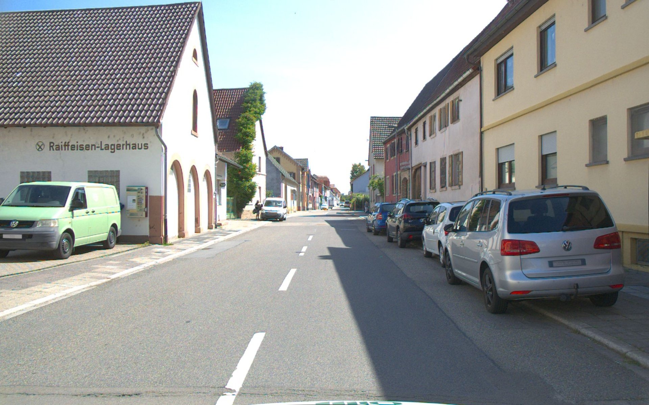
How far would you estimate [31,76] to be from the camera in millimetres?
21206

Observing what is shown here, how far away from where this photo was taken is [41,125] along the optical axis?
1877cm

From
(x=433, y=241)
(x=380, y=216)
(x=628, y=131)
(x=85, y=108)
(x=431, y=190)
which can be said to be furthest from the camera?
(x=431, y=190)

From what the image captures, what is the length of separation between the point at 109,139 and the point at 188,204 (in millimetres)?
5667

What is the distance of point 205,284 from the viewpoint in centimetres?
1016

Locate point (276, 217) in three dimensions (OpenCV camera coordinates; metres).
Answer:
(-4.14, 1.36, 42.61)

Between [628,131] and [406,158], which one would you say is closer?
[628,131]

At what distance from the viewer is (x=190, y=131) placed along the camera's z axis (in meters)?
23.6

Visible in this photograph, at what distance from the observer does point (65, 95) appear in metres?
20.0

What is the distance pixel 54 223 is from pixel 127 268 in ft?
7.73

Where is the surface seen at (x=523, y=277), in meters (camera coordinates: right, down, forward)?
(2.48, 0.96, 7.00)

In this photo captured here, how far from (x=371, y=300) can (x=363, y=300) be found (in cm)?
18

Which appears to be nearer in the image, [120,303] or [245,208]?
[120,303]

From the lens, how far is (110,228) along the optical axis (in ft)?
54.9

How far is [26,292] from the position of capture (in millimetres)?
9312

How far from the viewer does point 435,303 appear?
8294 mm

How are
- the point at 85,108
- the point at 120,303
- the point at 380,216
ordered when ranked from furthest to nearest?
the point at 380,216 > the point at 85,108 > the point at 120,303

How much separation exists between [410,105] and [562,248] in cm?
4153

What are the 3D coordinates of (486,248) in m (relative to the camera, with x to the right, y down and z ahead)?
(2.26, 0.67, 7.85)

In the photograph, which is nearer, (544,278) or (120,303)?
(544,278)

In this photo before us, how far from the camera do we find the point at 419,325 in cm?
691

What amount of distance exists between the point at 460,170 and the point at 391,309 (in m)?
16.6

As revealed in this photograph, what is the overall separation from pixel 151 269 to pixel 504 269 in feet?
28.2
